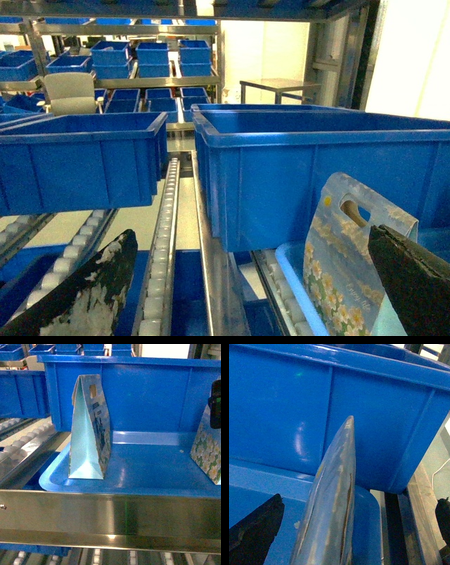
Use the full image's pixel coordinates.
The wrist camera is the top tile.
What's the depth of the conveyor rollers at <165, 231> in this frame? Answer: 52.1 cm
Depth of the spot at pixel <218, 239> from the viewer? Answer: 43.2 cm
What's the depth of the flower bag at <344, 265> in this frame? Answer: 26.4 cm
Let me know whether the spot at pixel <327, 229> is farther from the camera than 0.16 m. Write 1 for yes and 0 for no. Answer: 1
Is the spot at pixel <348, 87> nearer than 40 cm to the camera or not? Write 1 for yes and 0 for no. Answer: 0
